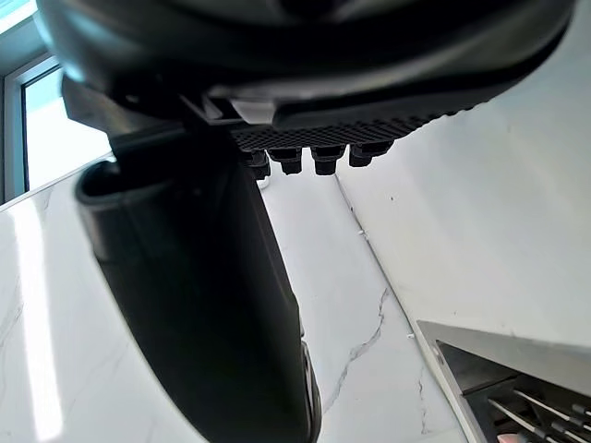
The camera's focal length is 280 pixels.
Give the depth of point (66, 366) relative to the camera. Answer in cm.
From where the picture was taken, point (66, 366) is about 62.5 cm away.
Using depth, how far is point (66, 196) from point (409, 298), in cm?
Straight-line distance, point (66, 196) to point (409, 298): 92.4 cm.
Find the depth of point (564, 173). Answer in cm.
The camera sees point (564, 173) at a depth of 8.4 cm.
